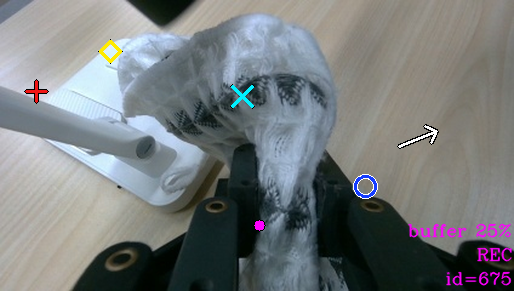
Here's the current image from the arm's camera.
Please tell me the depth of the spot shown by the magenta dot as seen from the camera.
7.8 cm.

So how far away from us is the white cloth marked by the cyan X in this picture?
7.9 cm.

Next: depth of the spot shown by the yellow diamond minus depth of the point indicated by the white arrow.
8.2 cm.

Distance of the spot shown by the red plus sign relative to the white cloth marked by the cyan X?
29.3 cm.

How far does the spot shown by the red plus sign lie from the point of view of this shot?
26.7 cm.

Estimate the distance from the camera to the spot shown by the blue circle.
16.1 cm.

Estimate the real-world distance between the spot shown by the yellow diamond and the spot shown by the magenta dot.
25.2 cm.

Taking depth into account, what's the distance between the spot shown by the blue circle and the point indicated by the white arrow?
6.2 cm.

